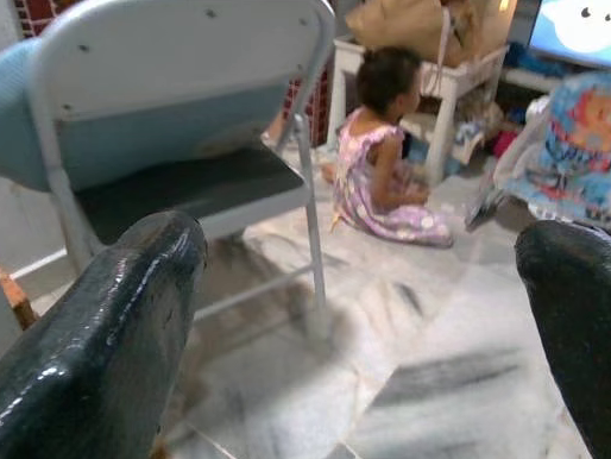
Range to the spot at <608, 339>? 0.070 m.
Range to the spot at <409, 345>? 1.043 m.
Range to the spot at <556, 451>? 0.862 m.
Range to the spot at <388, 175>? 1.282 m.
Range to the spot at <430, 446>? 0.872 m.
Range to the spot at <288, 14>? 0.644 m.
